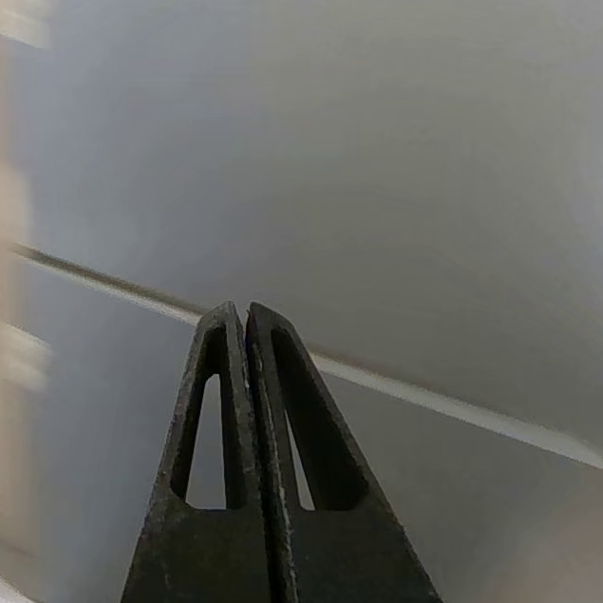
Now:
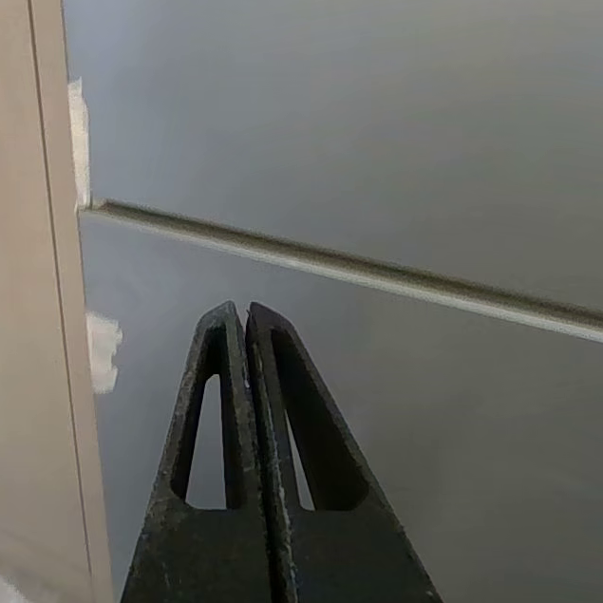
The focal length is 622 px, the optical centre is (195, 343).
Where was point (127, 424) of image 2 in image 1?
[47, 412]
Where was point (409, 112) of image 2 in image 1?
[252, 229]
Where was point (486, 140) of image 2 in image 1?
[300, 254]
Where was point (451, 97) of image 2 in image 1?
[278, 224]
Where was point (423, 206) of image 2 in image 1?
[261, 288]
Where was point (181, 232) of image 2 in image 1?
[92, 280]
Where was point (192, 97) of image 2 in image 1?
[101, 192]
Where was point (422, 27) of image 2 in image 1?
[259, 179]
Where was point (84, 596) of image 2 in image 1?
[6, 538]
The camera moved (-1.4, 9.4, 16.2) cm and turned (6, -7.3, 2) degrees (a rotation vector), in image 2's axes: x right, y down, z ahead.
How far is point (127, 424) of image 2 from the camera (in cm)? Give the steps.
Same point in image 1: (47, 412)
Lens distortion: small
Without the rotation = (47, 412) rotated by (-6, 7.3, -2) degrees = (131, 481)
Shift in y = 481 - 424 = 57 px
Pixels from centre = 481 - 343 = 138 px
Depth = (focal length × move down - pixels from centre × move ahead) / shift = (622 × 9.4 - 138 × 16.2) / 57 = (5846.8 - 2235.6) / 57 = 3611.2 / 57 = 63.4 cm
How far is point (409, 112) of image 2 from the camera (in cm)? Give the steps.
Same point in image 1: (252, 229)
Lens distortion: small
Without the rotation = (252, 229) rotated by (-6, 7.3, -2) degrees = (329, 290)
Shift in y = 290 - 112 = 178 px
Pixels from centre = 290 - 343 = -53 px
Depth = (focal length × move down - pixels from centre × move ahead) / shift = (622 × 9.4 - (-53) × 16.2) / 178 = (5846.8 - (-858.6)) / 178 = 6705.4 / 178 = 37.7 cm
